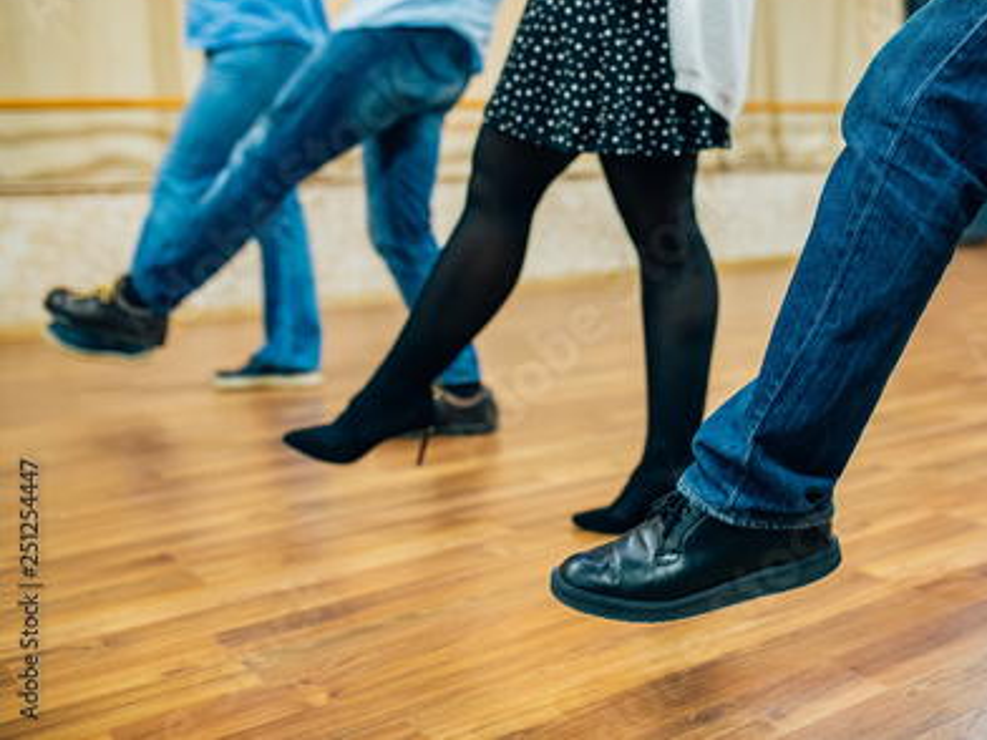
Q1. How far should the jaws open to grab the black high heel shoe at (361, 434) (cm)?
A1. Just about 7.3 cm.

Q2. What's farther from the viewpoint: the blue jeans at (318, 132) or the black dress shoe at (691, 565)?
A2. My answer is the blue jeans.

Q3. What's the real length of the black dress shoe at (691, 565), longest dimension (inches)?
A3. Roughly 11.3 in at its longest.

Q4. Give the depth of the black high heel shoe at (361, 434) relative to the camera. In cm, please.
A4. Depth: 234.3 cm.

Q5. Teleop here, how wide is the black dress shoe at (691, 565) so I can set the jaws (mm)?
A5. It measures about 119 mm.

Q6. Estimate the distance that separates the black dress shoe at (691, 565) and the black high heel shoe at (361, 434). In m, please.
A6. roughly 0.713 m

